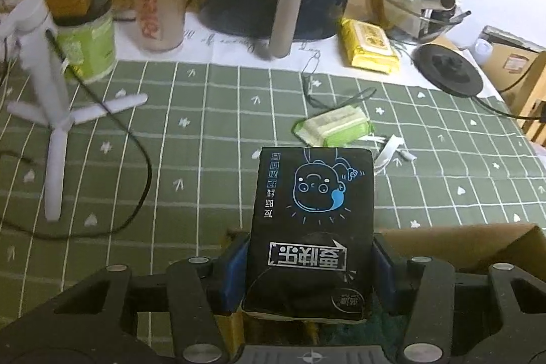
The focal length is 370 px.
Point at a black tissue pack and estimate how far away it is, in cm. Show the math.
Location: (311, 223)
Opposite edges: (250, 232), (373, 236)
Size in pixels = sqrt((373 - 250)^2 + (236 - 232)^2) = 123 px
True size ≈ 4.6 cm
Depth = focal length * true size / size in pixels = 370 * 4.6 / 123 = 13.8 cm
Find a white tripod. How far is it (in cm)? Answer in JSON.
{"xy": [59, 102], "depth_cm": 34.7}
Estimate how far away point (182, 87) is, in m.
0.499
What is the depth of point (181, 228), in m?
0.376
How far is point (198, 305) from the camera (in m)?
0.077
